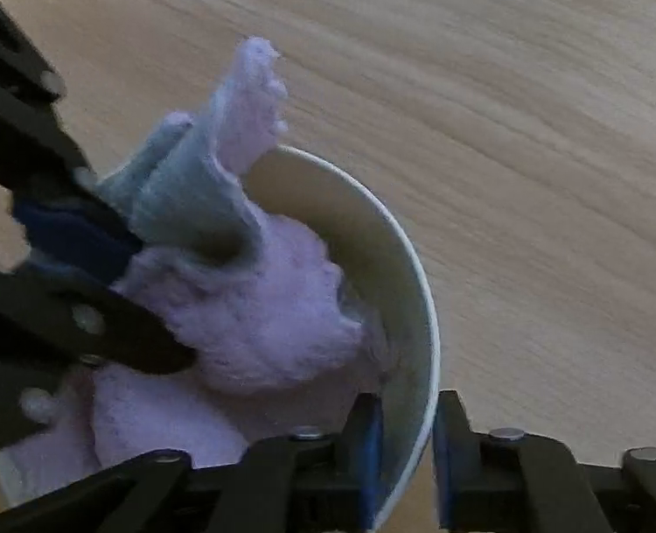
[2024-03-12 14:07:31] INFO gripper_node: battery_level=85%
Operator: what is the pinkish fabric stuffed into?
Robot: a round white container
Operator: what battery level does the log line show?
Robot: 85%
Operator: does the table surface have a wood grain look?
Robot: yes, it does
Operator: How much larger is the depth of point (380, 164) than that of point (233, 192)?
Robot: 9.7 cm
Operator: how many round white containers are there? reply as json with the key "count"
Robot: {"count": 1}
